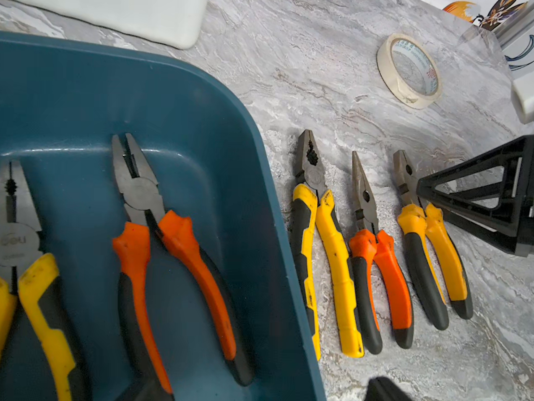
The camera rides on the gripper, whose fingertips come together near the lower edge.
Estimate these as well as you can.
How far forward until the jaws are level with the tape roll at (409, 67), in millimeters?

367

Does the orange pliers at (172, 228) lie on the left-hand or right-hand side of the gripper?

left

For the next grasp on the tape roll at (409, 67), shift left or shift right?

right

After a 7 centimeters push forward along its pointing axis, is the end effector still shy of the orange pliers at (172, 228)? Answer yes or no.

Yes

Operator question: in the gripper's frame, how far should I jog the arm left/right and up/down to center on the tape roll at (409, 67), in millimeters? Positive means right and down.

(195, -109)

